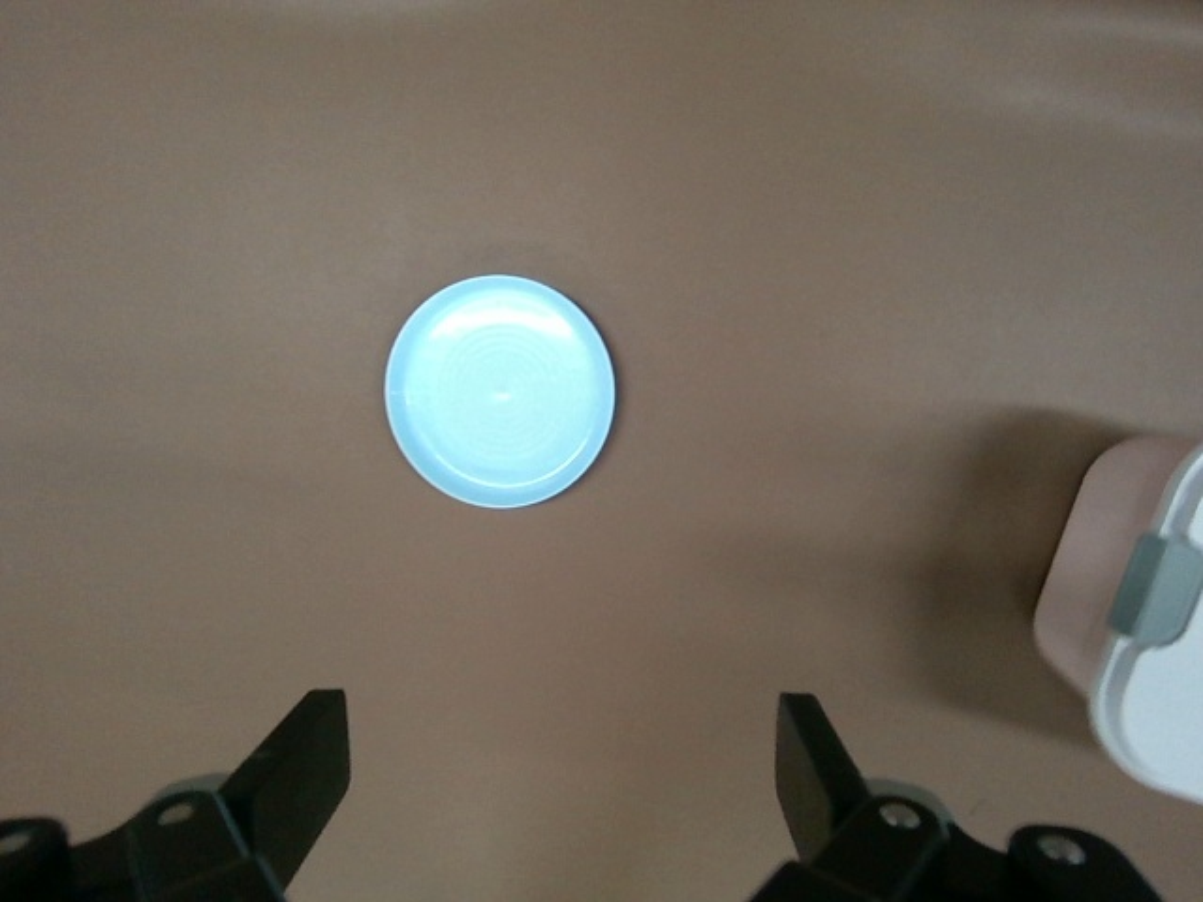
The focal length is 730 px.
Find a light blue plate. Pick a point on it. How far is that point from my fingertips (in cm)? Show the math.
Where the fingertips would meet: pixel (561, 734), depth ≈ 16.4 cm
Light blue plate: pixel (499, 376), depth ≈ 59.1 cm
Ahead = object depth - fingertip depth = 59.1 - 16.4 = 42.7 cm
Right of the fingertips ≈ -7.8 cm
Down from the fingertips ≈ -12.9 cm
Straight-line distance = √(ahead² + right² + down²) = √(42.7² + (-7.8)² + (-12.9)²) = 45.3 cm
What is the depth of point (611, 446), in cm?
59.9
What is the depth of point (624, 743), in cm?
63.2
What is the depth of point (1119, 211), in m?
0.55
